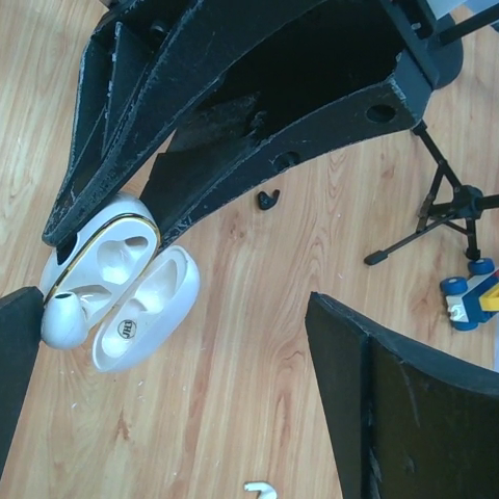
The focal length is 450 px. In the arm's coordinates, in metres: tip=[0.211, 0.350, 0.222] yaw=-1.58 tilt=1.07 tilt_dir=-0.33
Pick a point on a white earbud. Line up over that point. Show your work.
White earbud: at (64, 332)
Going straight down, the gripper lands at: (173, 300)
Gap right in the image ≈ -0.032 m
Gap up in the image ≈ -0.010 m
Image right, in the arm's axes = (cos(yaw), sin(yaw)) = (cos(-1.58), sin(-1.58)) = (-0.009, -1.000)
Image up, in the arm's axes = (-sin(yaw), cos(yaw)) = (1.000, -0.009)
Move = gap right · image right + gap up · image up = -0.032 · (-0.009, -1.000) + (-0.010) · (1.000, -0.009) = (-0.010, 0.032) m
Target = tip + move = (0.211, 0.350) + (-0.010, 0.032) = (0.201, 0.382) m
Distance to move = √((-0.010)² + 0.032²) = 0.034 m
Already lined up (within 0.02 m)? 0.034 ≥ 0.02, so no
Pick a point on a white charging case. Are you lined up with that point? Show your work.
White charging case: at (138, 326)
Going straight down, the gripper lands at: (173, 300)
Gap right in the image ≈ -0.008 m
Gap up in the image ≈ -0.009 m
Image right, in the arm's axes = (cos(yaw), sin(yaw)) = (cos(-1.58), sin(-1.58)) = (-0.009, -1.000)
Image up, in the arm's axes = (-sin(yaw), cos(yaw)) = (1.000, -0.009)
Move = gap right · image right + gap up · image up = -0.008 · (-0.009, -1.000) + (-0.009) · (1.000, -0.009) = (-0.009, 0.008) m
Target = tip + move = (0.211, 0.350) + (-0.009, 0.008) = (0.202, 0.358) m
Distance to move = √((-0.009)² + 0.008²) = 0.012 m
Lined up (within 0.02 m)? 0.012 < 0.02, so yes
